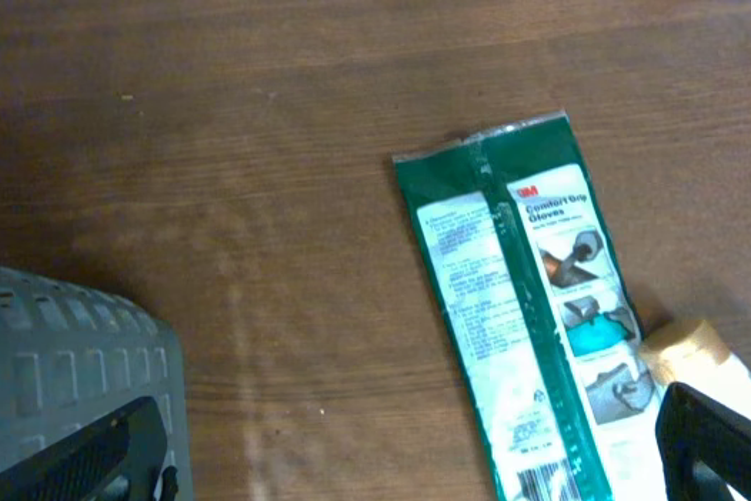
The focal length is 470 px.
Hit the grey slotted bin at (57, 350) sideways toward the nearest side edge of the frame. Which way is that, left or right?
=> Left.
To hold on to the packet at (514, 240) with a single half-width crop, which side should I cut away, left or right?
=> Left.
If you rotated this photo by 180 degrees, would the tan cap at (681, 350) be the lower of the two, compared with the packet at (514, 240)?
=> No.
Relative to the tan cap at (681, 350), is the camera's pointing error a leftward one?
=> Yes.
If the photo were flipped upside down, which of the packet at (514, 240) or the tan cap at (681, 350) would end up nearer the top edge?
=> The tan cap.
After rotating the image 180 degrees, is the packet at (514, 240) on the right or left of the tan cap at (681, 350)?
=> Right.
